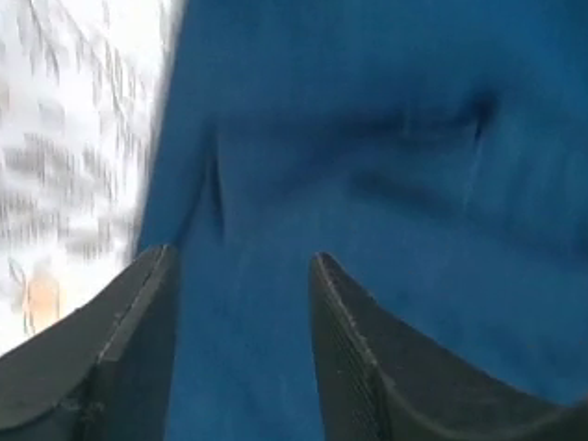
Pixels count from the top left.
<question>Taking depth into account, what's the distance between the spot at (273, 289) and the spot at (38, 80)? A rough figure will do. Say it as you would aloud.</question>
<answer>ten centimetres</answer>
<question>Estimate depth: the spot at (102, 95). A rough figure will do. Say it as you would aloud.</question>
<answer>twenty-three centimetres</answer>
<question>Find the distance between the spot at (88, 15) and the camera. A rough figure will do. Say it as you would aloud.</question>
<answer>twenty-two centimetres</answer>
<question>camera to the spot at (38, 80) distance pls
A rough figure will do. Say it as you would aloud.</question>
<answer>twenty-two centimetres</answer>
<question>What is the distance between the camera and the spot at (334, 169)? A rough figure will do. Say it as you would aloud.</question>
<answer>twenty-three centimetres</answer>
